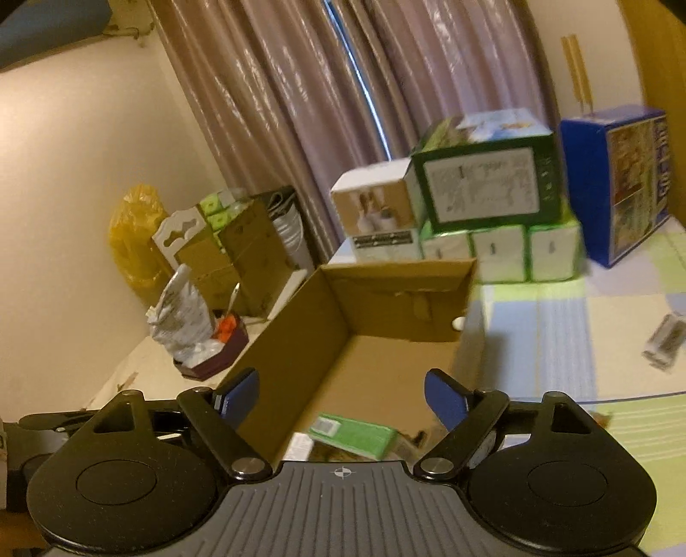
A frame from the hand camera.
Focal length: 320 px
**Determine the distance from the point at (549,412) to the point at (157,64). Give it in m. Leave out the unit.**
2.32

**The point at (221,111) vs the point at (149,377): is the first one nearer the camera? True or false?**
False.

**Quick one: depth of the point at (308,119)? Give it in m. Leave out the unit.**
1.40

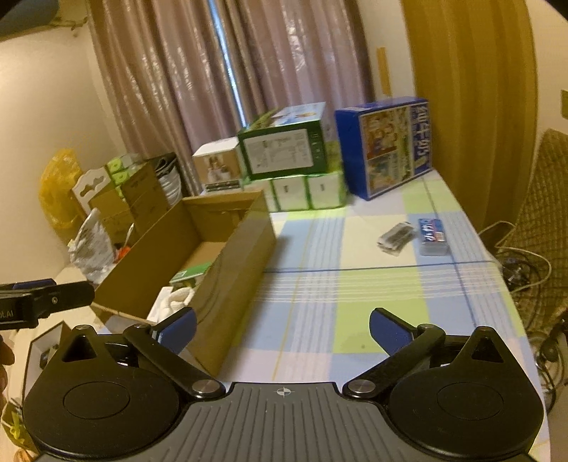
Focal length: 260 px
**Determine the distance from the point at (305,313) to the point at (275,225). Give it in m. Leave out the unit.**
0.28

**The point at (305,313) vs the point at (85,235): is the first one nearer the camera? True or false?**
True.

**Quick one: depth of the point at (444,212)? Give it in m. Leave out the unit.**
0.54

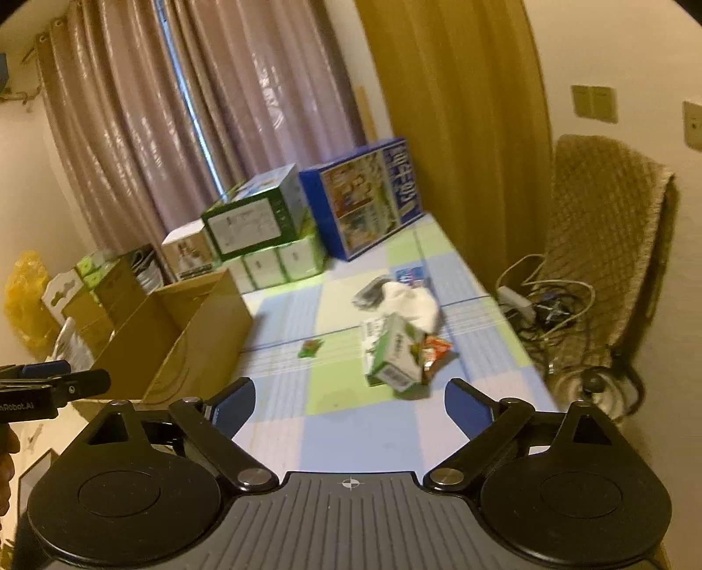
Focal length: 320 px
**Determine the distance from the point at (251,530) to the point at (618,341). Give it in m. Leave out the unit.**
0.88

**The point at (273,108) vs the point at (349,56): is the first one nearer the camera? True or false?**
False.

**Quick one: depth of the point at (528,493)? Give it in m. Leave out the unit.**
0.05

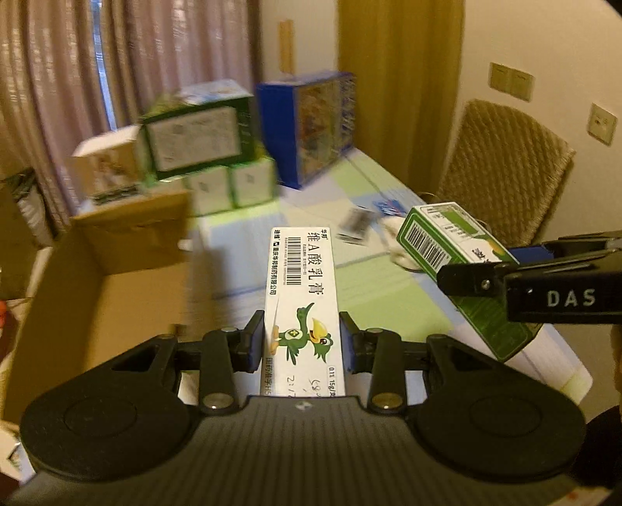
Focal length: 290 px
**Determine the distance from the point at (275,385) to the point at (214,310). Give it in m. Leave out the unit.**
0.29

**The point at (222,477) vs the point at (214,310): is the first one nearer the camera? True or false?**
True.

**Quick one: depth of the point at (205,303)? Give it in m. Leave out the unit.**
0.32

